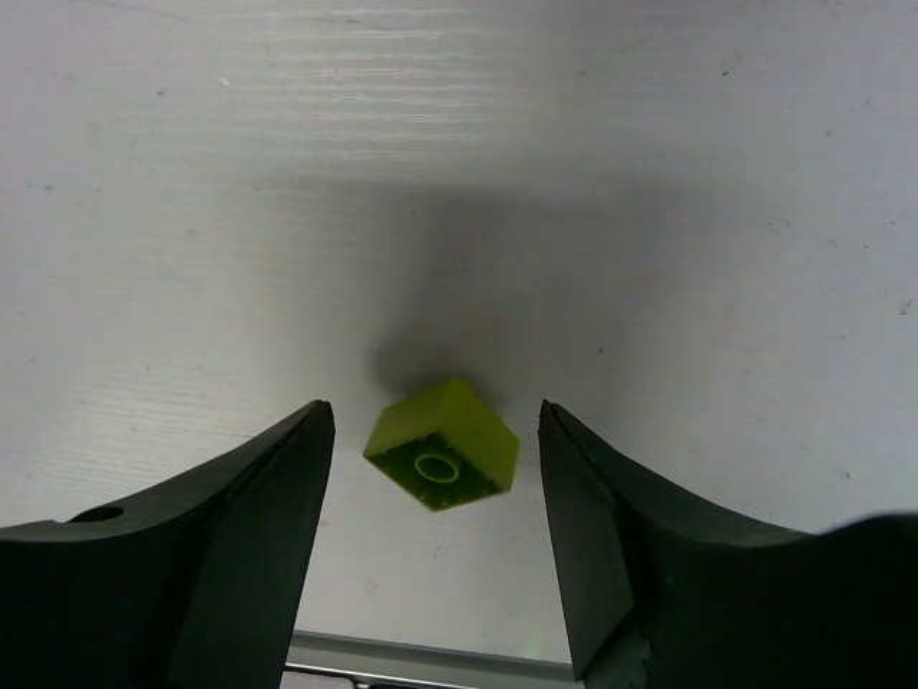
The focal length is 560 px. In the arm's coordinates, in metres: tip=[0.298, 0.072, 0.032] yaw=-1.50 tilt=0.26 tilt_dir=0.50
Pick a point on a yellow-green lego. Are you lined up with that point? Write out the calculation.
Yellow-green lego: at (438, 441)
Going straight down, the gripper lands at: (435, 415)
Gap right in the picture ~ 0.001 m
Gap up in the picture ~ -0.005 m
Picture right, in the arm's axes = (cos(yaw), sin(yaw)) = (cos(-1.50), sin(-1.50)) = (0.071, -0.997)
Picture up, in the arm's axes = (-sin(yaw), cos(yaw)) = (0.997, 0.071)
Move = gap right * picture right + gap up * picture up = 0.001 * (0.071, -0.997) + (-0.005) * (0.997, 0.071) = (-0.005, -0.001) m
New position = tip + move = (0.298, 0.072) + (-0.005, -0.001) = (0.293, 0.071) m
Length of the move = sqrt((-0.005)**2 + (-0.001)**2) = 0.005 m
Lined up (within 0.02 m)? 0.005 < 0.02, so yes
